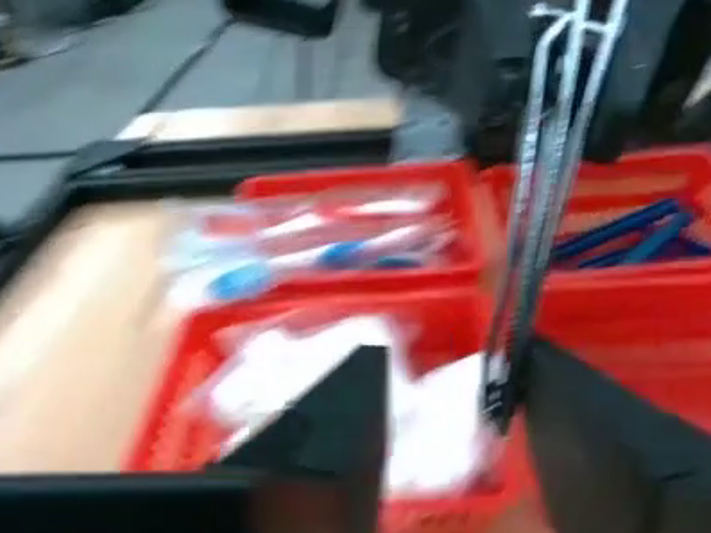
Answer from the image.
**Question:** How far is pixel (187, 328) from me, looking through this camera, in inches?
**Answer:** ~11.2 inches

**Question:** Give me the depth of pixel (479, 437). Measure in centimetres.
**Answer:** ~22.1 centimetres

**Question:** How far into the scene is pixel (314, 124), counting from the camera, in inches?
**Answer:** ~22.5 inches

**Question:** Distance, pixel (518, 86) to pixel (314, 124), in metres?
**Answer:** ~0.498 metres

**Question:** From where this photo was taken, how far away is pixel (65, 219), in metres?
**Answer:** ~0.499 metres

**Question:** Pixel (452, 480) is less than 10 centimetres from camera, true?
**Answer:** no

